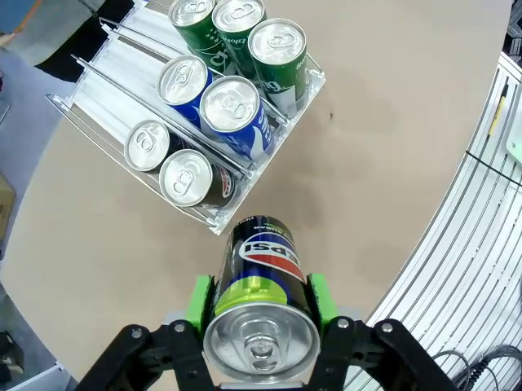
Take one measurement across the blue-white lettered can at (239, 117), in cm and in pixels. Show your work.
Real size ≈ 4.7 cm
Edge pixels: (212, 128), (263, 109)
Apparent size = √((263 − 212)² + (128 − 109)²) = 54 px
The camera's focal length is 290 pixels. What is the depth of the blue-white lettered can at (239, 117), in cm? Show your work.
Distance from the camera = focal length × real size ÷ apparent size = 290 × 4.7 ÷ 54 = 25.2 cm
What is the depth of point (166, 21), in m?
0.41
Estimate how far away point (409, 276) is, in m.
0.46
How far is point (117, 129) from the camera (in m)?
0.40
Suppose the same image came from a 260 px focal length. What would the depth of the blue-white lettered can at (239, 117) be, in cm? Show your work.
Distance from the camera = focal length × real size ÷ apparent size = 260 × 4.7 ÷ 54 = 22.6 cm
